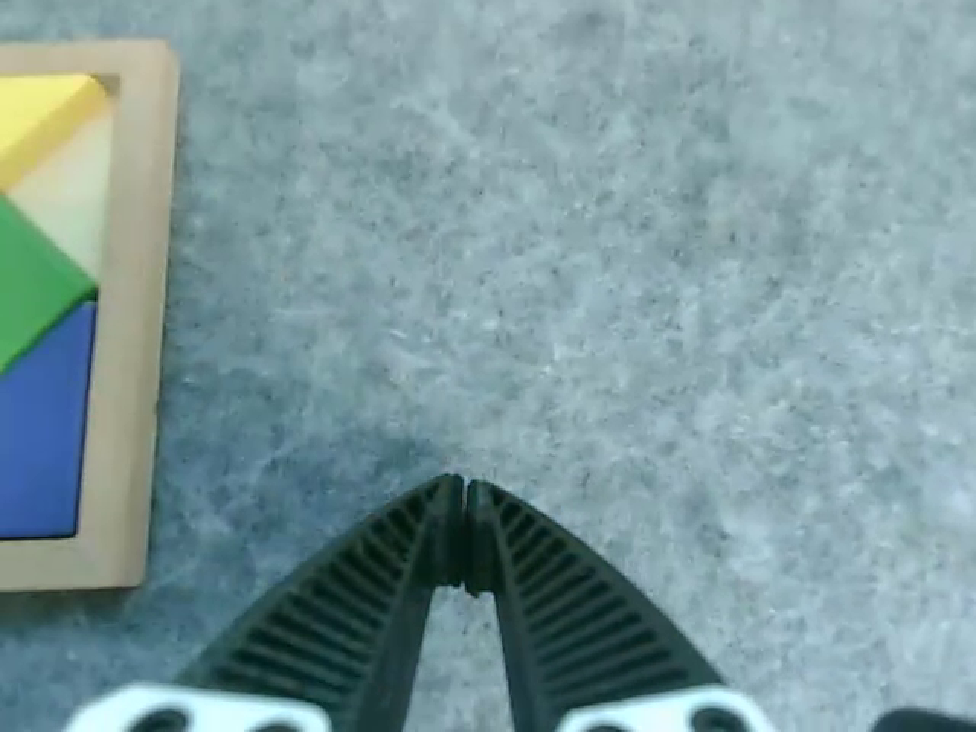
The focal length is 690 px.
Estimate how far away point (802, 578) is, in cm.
13.9
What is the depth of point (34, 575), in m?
0.131
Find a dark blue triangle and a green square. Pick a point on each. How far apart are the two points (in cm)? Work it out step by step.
Dark blue triangle: pixel (46, 385), depth ≈ 13.9 cm
Green square: pixel (41, 282), depth ≈ 14.4 cm
Difference in the image plane ≈ 2.2 cm
Depth difference = 14.4 - 13.9 = 0.5 cm
Total distance = sqrt(difference in the image plane^2 + depth difference^2) = sqrt(2.2^2 + 0.5^2) = 2.3 cm
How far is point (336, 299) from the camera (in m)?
0.152
